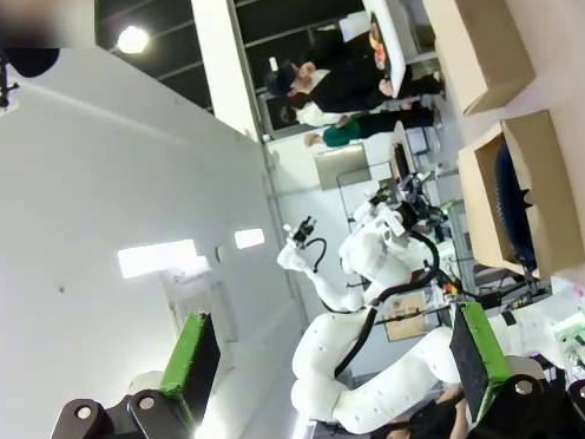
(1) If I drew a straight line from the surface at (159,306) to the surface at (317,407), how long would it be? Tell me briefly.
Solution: Taking depth into account, the surface at (159,306) and the surface at (317,407) are 196.4 cm apart.
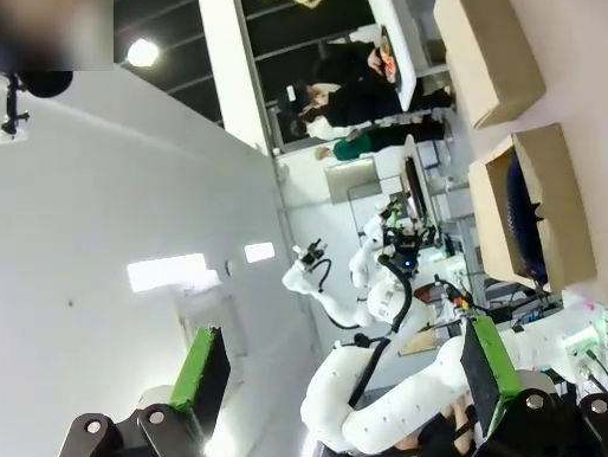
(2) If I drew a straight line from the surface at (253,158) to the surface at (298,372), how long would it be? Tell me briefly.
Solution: Taking depth into account, the surface at (253,158) and the surface at (298,372) are 258.8 cm apart.
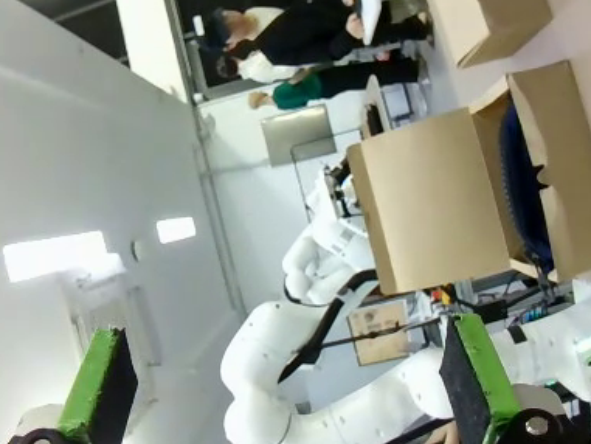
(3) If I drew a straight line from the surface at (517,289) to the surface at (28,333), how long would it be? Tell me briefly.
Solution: Taking depth into account, the surface at (517,289) and the surface at (28,333) are 246.0 cm apart.
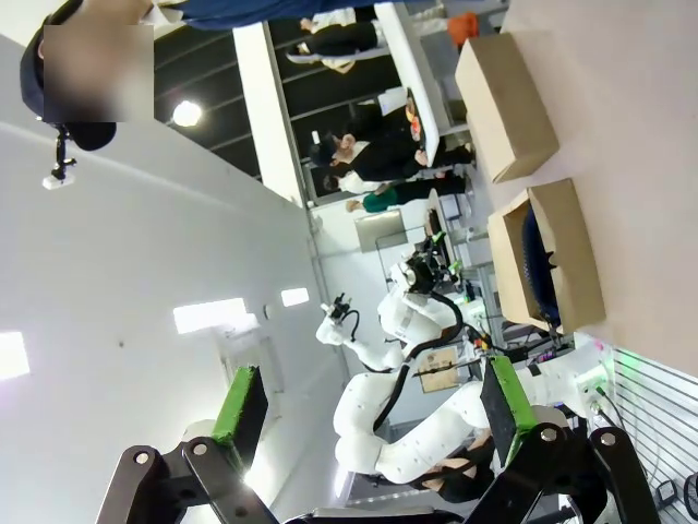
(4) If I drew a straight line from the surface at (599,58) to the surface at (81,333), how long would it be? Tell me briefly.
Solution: Taking depth into account, the surface at (599,58) and the surface at (81,333) are 209.1 cm apart.
